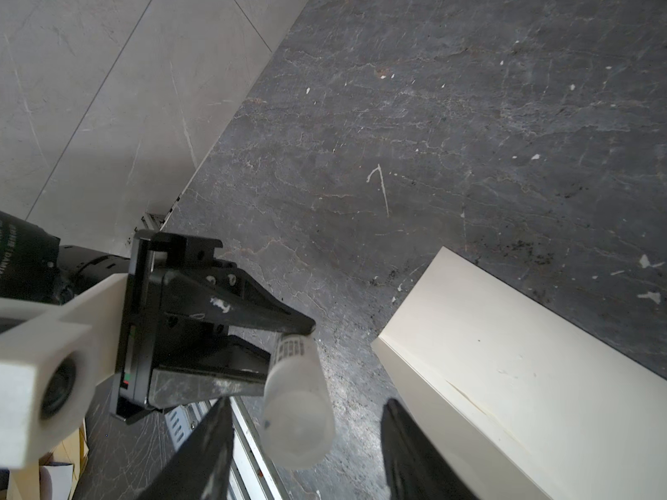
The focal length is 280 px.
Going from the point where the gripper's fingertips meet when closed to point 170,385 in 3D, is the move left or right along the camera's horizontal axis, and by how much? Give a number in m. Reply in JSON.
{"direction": "left", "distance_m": 0.077}

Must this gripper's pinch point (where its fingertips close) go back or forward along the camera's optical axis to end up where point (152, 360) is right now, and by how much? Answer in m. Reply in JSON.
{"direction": "forward", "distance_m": 0.048}

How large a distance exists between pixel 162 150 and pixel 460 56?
55.8 cm

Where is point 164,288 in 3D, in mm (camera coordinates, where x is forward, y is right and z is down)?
(142, -91, 19)

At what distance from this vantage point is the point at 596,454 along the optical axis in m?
0.216

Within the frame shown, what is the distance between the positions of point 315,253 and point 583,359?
26.3 centimetres

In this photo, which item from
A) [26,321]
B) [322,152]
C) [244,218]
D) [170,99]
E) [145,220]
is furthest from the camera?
[145,220]

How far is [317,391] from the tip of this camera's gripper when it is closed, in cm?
0.7

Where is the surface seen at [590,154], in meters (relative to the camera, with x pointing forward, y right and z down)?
(0.266, 0.219, -0.077)

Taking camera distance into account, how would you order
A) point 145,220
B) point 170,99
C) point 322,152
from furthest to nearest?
point 145,220 > point 170,99 > point 322,152

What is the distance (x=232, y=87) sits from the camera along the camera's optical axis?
59.4 cm

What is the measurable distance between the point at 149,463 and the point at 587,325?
55.8cm

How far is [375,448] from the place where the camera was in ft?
0.908

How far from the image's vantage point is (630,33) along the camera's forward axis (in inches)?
10.96

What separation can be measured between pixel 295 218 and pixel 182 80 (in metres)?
0.384

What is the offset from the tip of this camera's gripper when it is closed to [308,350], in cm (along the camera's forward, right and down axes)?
(3.4, -0.2, -0.8)

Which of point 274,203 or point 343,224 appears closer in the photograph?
point 343,224

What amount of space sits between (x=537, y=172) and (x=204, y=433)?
325 mm

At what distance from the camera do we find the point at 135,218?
604 mm

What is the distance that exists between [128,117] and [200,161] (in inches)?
6.24

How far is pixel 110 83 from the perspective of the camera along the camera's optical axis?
1.503 ft

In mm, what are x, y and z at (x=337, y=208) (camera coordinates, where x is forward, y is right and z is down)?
(371, 1, -51)

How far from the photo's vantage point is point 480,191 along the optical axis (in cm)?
29.8

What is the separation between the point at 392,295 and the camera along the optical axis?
308 mm

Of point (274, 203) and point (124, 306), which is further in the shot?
point (274, 203)

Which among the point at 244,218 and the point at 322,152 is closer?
the point at 322,152

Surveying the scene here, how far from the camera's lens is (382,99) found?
0.384 meters
